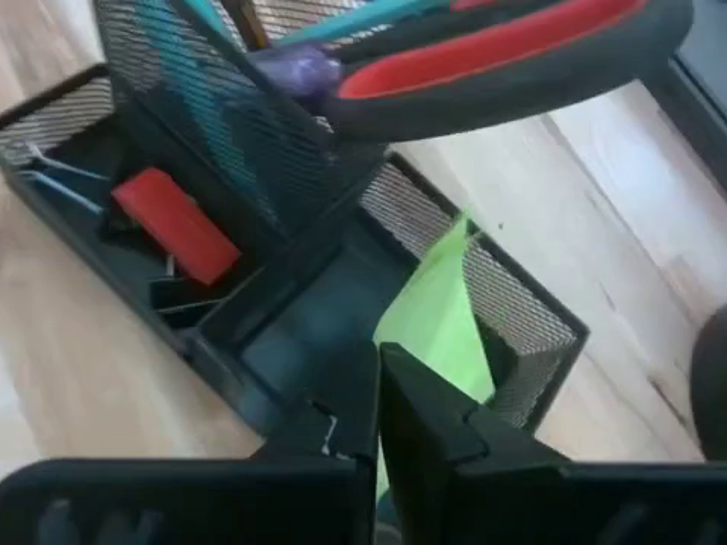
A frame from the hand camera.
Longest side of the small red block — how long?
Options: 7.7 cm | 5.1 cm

5.1 cm

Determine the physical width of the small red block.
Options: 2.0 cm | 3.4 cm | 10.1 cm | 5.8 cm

2.0 cm

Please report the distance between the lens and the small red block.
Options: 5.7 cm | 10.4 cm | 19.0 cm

19.0 cm

